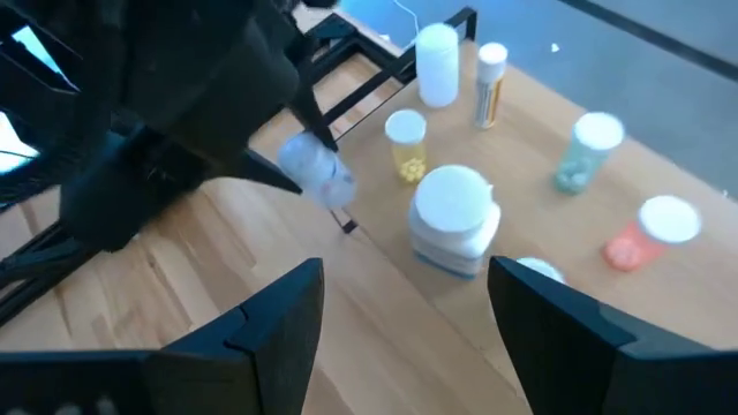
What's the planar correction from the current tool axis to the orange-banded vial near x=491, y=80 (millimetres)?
69mm to the right; 48mm up
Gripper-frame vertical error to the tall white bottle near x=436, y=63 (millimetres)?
59mm up
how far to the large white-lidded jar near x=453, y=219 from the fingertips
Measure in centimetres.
8.7cm
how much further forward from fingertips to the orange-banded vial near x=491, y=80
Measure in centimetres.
17.7cm
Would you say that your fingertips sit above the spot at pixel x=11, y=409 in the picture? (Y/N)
Y
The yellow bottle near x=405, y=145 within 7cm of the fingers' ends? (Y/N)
N
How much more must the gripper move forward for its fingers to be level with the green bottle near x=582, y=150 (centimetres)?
13.3cm
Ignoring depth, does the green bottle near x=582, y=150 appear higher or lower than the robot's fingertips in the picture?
higher
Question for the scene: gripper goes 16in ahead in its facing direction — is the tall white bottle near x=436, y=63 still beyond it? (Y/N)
N
